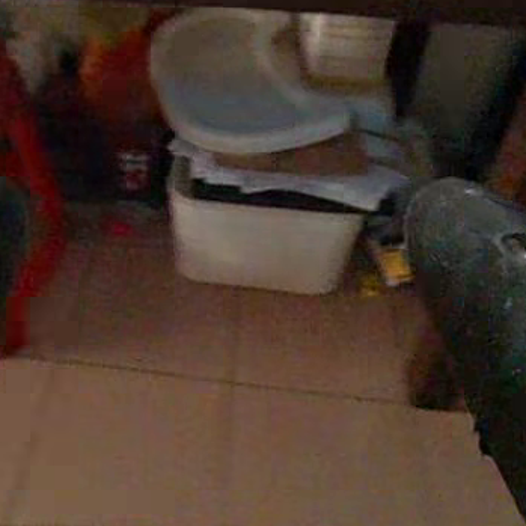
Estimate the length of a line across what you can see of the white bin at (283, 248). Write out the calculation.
Real span ≈ 28.9 cm
Edges: (172, 214), (344, 268)
Span in the image = √((344 − 172)² + (268 − 214)²) = 180 px
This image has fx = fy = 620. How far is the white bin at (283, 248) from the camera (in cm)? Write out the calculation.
Distance = focal length × real span ÷ span in the image = 620 × 28.9 ÷ 180 = 99.5 cm
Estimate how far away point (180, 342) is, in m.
0.956
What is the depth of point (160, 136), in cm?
111.2
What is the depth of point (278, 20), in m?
1.139
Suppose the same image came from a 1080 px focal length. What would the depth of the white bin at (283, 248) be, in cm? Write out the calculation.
Distance = focal length × real span ÷ span in the image = 1080 × 28.9 ÷ 180 = 173.4 cm
